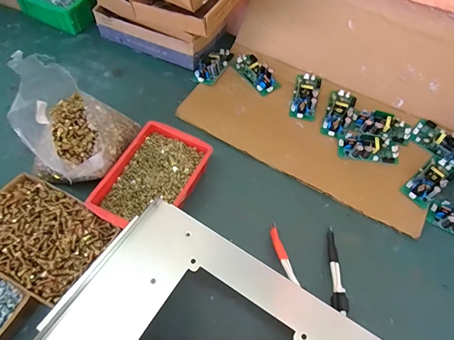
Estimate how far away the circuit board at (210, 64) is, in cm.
77.3
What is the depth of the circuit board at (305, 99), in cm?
74.3
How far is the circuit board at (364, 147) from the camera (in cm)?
68.1
